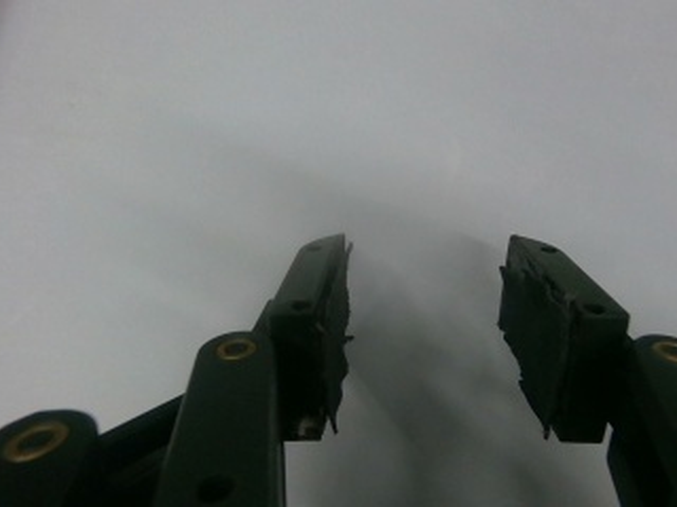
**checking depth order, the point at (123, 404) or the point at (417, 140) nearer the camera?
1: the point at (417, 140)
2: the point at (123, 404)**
2

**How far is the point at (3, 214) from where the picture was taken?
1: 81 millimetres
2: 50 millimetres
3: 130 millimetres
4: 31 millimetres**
3

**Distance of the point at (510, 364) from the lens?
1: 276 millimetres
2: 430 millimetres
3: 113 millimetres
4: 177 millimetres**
3

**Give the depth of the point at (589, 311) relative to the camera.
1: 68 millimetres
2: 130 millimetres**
1

